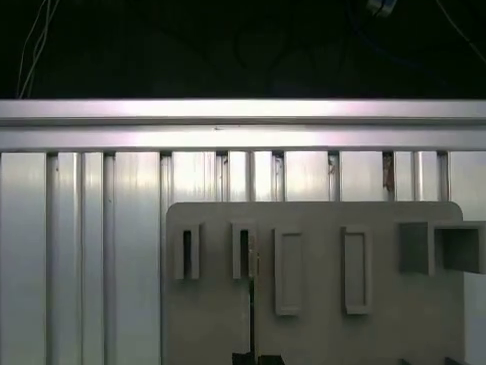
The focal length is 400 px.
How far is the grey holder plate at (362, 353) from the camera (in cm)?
28.0
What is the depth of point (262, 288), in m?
0.271
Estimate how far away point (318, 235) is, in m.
0.273
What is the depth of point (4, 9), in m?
1.123
